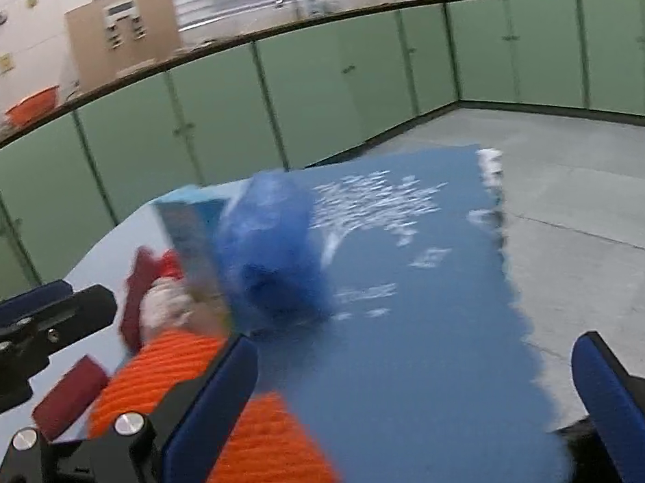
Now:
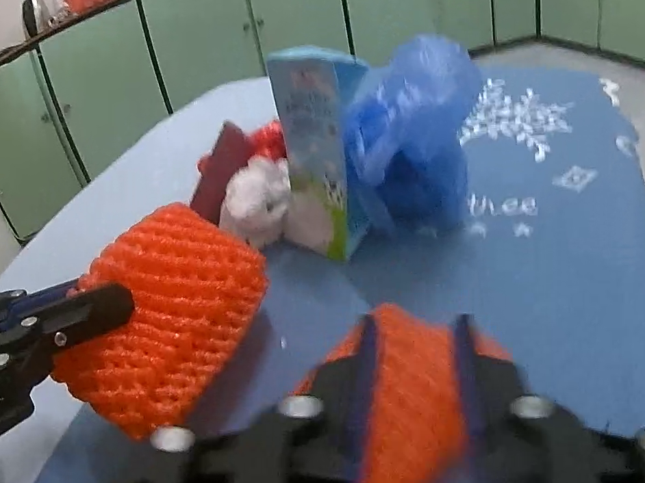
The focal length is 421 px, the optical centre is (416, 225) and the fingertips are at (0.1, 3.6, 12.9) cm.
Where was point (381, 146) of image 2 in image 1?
[236, 265]
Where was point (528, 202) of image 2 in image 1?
[390, 285]
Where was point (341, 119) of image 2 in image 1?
[211, 246]
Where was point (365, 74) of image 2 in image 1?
[224, 208]
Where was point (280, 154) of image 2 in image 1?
[179, 274]
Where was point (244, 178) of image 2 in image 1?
[152, 296]
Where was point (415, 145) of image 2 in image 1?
[260, 262]
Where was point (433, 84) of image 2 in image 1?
[264, 213]
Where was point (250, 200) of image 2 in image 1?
[158, 313]
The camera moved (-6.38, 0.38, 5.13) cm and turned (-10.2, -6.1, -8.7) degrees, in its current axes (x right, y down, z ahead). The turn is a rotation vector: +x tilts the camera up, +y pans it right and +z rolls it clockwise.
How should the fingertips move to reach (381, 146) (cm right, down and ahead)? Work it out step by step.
Same point in image 1: (236, 265)
Lens distortion: too large to triangulate
Depth by eye ≈ 19.0 cm
Right of the camera = (x − centre x) × depth / focal length = (381 − 416) × 19.0 / 421 = -1.6 cm
Down from the camera = (y − centre y) × depth / focal length = (146 − 225) × 19.0 / 421 = -3.6 cm
Offset = (right, down, depth) − fingertips = (-1.6, -3.6, 19.0) − (0.1, 3.6, 12.9) = (-1.7, -7.2, 6.1) cm
Would closing now pinch that exact spot? no
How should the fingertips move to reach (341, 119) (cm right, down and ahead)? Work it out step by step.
Same point in image 1: (211, 246)
Lens distortion: too large to triangulate
Depth by eye ≈ 19.9 cm
Right of the camera ≈ -3.7 cm
Down from the camera ≈ -5.2 cm
Offset = (right, down, depth) − fingertips = (-3.7, -5.2, 19.9) − (0.1, 3.6, 12.9) = (-3.8, -8.8, 7.0) cm
Would closing now pinch that exact spot? no
